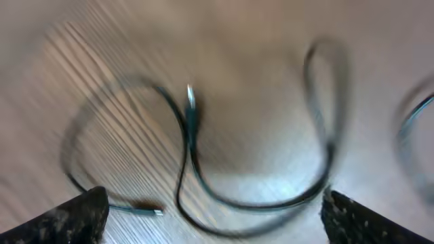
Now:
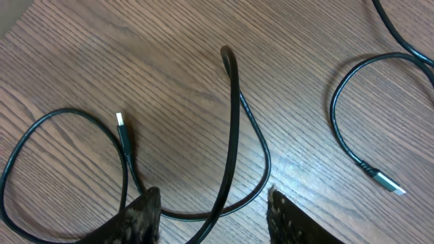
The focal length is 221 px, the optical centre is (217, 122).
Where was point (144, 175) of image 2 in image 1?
[202, 156]
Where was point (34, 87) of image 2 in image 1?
[110, 50]
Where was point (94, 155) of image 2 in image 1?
[156, 127]
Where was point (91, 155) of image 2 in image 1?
[154, 126]
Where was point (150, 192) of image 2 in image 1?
on the gripper
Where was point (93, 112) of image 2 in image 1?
[163, 84]
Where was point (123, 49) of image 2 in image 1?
[202, 27]
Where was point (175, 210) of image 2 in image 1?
[226, 196]
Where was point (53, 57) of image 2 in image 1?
[133, 24]
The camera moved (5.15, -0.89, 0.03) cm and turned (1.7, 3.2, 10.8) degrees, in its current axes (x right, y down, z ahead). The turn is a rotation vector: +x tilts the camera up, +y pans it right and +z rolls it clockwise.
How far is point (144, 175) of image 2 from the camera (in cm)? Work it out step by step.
Match in image 1: (202, 156)
Lens distortion: small
Corrected for the turn = (202, 156) rotated by (-1.7, -3.2, -10.8) degrees = (197, 166)
Parallax in x = 197 - 144 = 53 px
Pixels from centre = 197 - 217 = -20 px
Depth = (focal length * move right - pixels from centre * move ahead) / parallax = (221 * 5.15 - (-20) * 0.03) / 53 = (1138.15 - (-0.6)) / 53 = 1138.75 / 53 = 21.5 cm
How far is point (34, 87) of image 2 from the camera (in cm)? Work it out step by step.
Match in image 1: (110, 50)
Lens distortion: small
Corrected for the turn = (110, 50) rotated by (-1.7, -3.2, -10.8) degrees = (84, 78)
Parallax in x = 84 - 34 = 50 px
Pixels from centre = 84 - 217 = -133 px
Depth = (focal length * move right - pixels from centre * move ahead) / parallax = (221 * 5.15 - (-133) * 0.03) / 50 = (1138.15 - (-3.99)) / 50 = 1142.14 / 50 = 22.8 cm
